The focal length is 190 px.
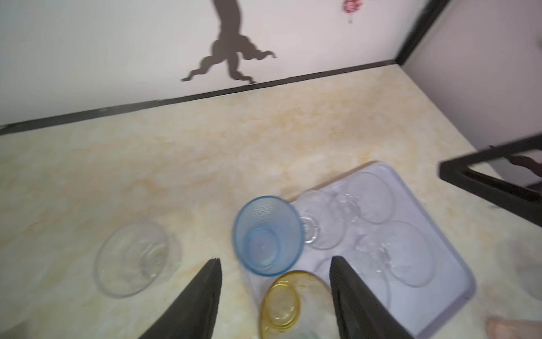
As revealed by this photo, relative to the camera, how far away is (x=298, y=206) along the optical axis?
0.38 meters

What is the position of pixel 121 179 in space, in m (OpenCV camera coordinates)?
(-0.300, 0.033, 0.369)

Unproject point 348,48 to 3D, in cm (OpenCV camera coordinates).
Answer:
(23.1, -33.2, 59.5)

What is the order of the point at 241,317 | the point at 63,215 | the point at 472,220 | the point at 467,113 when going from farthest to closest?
the point at 467,113 → the point at 472,220 → the point at 63,215 → the point at 241,317

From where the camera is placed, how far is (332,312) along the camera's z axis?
19.8 centimetres

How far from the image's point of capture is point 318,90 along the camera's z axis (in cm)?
54.9

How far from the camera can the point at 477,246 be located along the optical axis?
1.261 ft

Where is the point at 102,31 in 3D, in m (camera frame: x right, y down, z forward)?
(-0.324, -0.227, 0.355)

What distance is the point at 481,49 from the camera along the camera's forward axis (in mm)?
507

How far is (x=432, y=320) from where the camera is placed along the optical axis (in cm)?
31.4

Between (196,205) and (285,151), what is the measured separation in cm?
21.6

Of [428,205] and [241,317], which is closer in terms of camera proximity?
[241,317]

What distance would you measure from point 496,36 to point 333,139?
48.2cm

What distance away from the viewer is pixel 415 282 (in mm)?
339

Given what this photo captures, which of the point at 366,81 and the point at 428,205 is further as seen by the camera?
the point at 366,81

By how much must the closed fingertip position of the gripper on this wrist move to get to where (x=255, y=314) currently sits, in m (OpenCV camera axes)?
(-0.029, 0.173, 0.202)

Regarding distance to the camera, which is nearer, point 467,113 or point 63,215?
point 63,215

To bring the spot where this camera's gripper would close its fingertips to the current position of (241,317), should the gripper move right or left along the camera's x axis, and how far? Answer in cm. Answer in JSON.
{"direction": "left", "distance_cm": 5.0}

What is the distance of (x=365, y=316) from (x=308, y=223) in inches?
12.37

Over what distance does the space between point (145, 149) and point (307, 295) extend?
0.40m

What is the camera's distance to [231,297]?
0.30m

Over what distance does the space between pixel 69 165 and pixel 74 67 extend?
18.5cm

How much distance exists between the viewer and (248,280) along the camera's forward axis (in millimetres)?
313

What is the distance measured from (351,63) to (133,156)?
0.68m

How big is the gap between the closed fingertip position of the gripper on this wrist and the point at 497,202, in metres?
0.18

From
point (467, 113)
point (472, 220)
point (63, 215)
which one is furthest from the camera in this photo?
point (467, 113)

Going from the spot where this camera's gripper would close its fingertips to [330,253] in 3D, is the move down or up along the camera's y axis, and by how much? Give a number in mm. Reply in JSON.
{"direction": "down", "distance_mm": 107}
